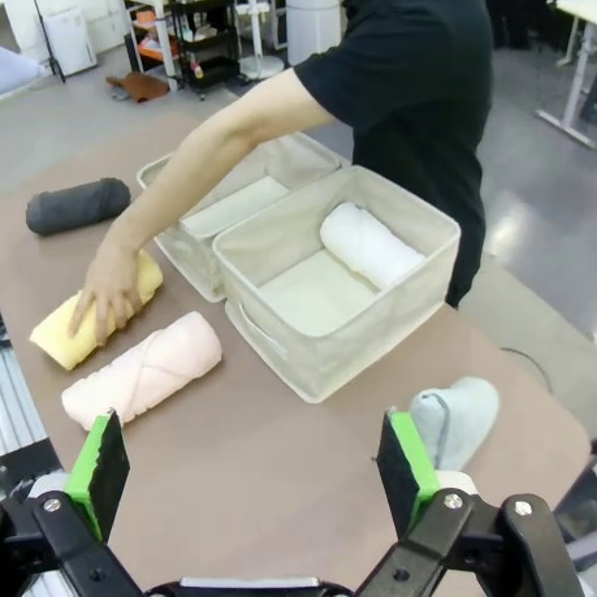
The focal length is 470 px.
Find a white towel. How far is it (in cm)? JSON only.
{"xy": [353, 233], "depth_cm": 69.9}
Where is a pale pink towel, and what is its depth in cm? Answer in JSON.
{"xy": [180, 353], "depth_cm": 60.4}
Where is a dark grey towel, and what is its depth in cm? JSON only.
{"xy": [66, 210], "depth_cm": 85.4}
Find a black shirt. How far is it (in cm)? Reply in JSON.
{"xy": [405, 79], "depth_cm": 50.6}
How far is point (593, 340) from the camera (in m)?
1.564
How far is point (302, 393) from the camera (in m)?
0.613
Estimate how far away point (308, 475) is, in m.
0.547
